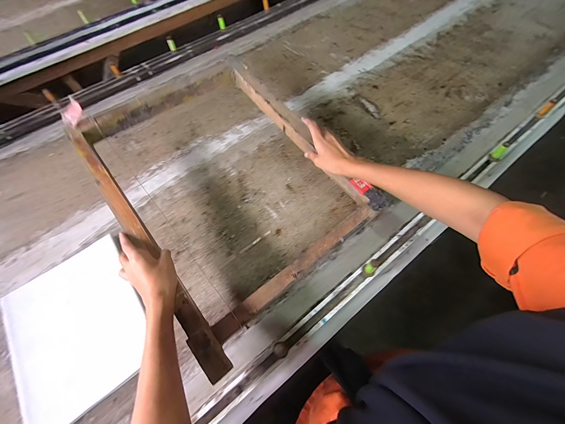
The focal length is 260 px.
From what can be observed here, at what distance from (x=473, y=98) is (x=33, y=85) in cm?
141.1

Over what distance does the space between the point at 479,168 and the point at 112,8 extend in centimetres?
151.1

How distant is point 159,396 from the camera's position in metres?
0.26

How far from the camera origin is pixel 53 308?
453mm

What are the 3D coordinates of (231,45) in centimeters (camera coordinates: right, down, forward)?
(-17.5, -57.4, 88.9)

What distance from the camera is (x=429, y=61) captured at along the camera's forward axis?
2.533ft

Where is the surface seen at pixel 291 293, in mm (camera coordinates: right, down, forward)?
(16, 144, 457)

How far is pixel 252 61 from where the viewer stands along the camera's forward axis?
2.706 ft

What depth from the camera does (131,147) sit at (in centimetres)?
66.8

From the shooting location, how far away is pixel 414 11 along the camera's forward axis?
35.99 inches

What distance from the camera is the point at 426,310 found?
3.899ft

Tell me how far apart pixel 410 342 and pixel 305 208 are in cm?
103.1

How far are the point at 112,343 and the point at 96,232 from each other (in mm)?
243

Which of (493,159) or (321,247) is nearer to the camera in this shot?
(321,247)

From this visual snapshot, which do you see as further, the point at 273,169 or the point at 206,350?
the point at 273,169

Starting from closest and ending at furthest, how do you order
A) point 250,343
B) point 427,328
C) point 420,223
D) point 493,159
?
point 250,343 < point 420,223 < point 493,159 < point 427,328

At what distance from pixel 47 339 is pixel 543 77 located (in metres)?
1.29

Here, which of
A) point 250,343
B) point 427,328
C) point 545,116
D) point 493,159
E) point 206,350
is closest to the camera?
point 206,350

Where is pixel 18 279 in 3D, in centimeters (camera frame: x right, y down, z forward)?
(-51.9, 13.2, 50.7)

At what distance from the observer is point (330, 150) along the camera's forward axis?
47.9cm

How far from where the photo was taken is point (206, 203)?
567 millimetres

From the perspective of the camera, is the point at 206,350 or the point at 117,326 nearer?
the point at 206,350

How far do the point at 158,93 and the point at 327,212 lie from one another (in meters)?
0.44
